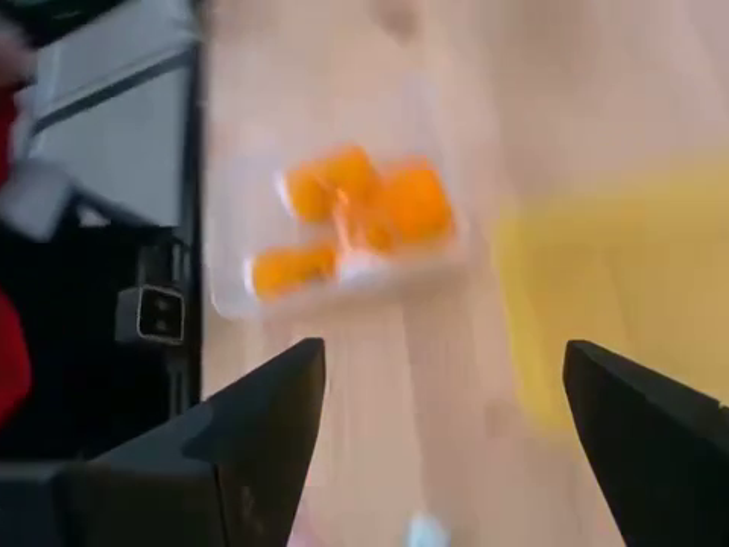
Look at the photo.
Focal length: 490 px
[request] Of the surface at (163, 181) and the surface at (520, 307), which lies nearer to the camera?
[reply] The surface at (520, 307)
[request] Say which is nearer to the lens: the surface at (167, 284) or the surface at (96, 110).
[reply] The surface at (167, 284)
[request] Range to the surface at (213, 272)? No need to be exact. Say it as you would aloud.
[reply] Forty-five centimetres
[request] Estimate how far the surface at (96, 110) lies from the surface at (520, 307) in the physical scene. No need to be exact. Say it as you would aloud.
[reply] Fifty-five centimetres
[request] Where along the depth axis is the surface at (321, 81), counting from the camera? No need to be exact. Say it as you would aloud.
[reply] Forty-five centimetres
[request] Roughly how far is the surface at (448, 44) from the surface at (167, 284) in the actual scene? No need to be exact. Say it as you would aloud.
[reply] Thirty-one centimetres
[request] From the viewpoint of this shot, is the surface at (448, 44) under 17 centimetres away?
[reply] No
